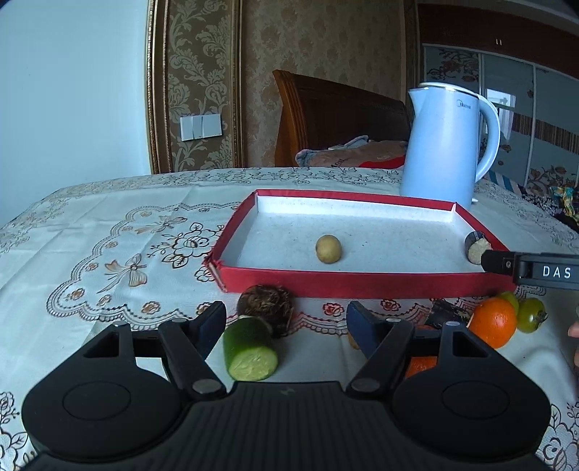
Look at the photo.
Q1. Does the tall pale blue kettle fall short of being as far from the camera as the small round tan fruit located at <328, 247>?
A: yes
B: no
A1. B

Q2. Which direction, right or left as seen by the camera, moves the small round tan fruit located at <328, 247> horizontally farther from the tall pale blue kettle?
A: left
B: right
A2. A

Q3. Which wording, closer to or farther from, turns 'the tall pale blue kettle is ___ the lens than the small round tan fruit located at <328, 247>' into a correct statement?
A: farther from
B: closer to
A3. A

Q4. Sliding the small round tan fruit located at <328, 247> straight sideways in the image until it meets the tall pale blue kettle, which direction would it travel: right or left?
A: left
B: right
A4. B

